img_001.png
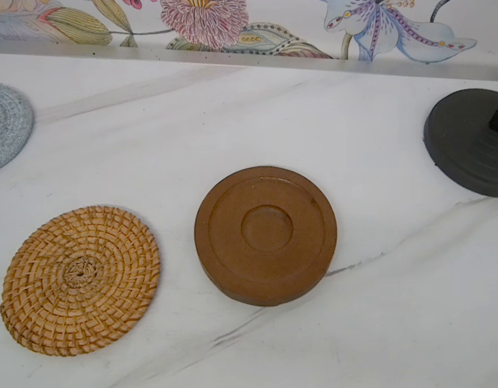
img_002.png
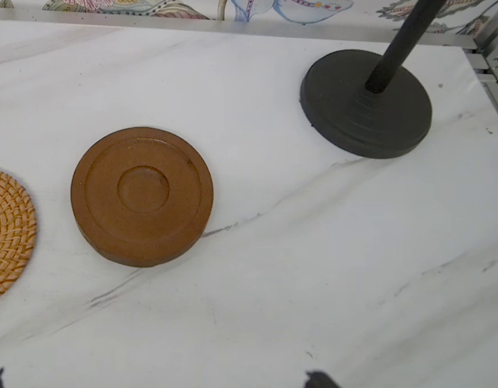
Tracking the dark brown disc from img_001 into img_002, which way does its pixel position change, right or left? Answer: Left
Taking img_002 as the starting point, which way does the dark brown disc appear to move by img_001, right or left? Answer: Right
